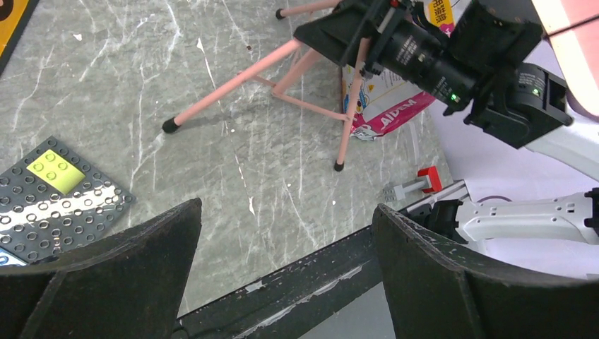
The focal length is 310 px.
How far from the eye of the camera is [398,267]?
0.112m

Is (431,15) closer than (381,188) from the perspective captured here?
Yes

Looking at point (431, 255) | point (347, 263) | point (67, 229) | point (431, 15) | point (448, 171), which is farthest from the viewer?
point (448, 171)

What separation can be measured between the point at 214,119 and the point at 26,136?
250mm

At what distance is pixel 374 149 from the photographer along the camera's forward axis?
71.1 cm

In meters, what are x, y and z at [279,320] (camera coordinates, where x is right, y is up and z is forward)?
(-0.032, -0.248, 0.507)

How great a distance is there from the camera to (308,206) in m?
0.586

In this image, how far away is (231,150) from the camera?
0.527 m

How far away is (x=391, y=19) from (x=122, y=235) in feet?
1.090

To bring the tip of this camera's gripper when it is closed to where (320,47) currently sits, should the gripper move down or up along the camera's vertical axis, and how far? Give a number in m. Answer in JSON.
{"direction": "up", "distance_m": 0.160}

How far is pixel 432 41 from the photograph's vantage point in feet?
1.093

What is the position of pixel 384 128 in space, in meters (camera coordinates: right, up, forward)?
(0.181, 0.090, 0.641)

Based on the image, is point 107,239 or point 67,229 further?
point 67,229

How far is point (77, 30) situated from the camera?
441 millimetres

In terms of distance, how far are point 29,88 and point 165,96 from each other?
0.168m

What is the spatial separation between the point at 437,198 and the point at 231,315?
0.589 meters

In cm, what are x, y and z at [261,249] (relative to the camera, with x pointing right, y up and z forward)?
(-6.4, -13.3, 52.0)

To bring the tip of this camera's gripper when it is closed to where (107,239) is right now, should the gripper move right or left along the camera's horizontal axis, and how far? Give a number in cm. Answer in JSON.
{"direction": "left", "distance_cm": 5.4}

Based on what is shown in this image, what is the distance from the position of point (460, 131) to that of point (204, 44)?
0.694 metres

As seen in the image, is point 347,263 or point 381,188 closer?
point 347,263

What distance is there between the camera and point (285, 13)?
64.2cm

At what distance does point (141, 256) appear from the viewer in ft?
0.304

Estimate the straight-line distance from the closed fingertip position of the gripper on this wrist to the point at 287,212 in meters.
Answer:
0.415

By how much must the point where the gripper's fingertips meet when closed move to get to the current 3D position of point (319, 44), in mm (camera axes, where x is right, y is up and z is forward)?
(30, 165, 203)

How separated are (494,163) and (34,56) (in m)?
0.961

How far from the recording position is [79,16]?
0.446m

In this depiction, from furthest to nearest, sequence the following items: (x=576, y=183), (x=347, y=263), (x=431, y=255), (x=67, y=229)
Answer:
(x=576, y=183), (x=347, y=263), (x=67, y=229), (x=431, y=255)
